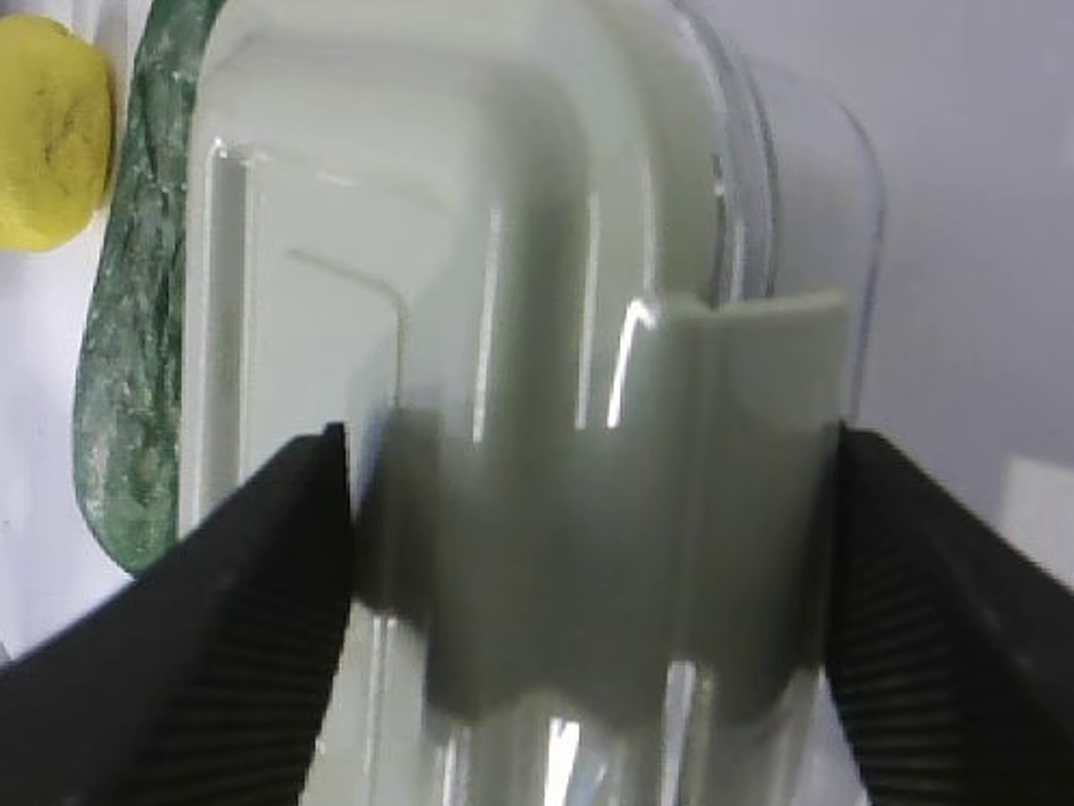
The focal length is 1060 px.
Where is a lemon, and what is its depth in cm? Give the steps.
Pixel: (27, 98)
Opposite edges: (20, 250), (33, 17)
Size in the image = √((33 − 20)² + (250 − 17)²) = 233 px
Real size ≈ 6.8 cm
Depth = focal length × real size ÷ size in the image = 1060 × 6.8 ÷ 233 = 30.9 cm
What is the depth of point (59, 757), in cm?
6.3
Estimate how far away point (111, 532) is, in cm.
24.8
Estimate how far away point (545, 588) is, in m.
0.098
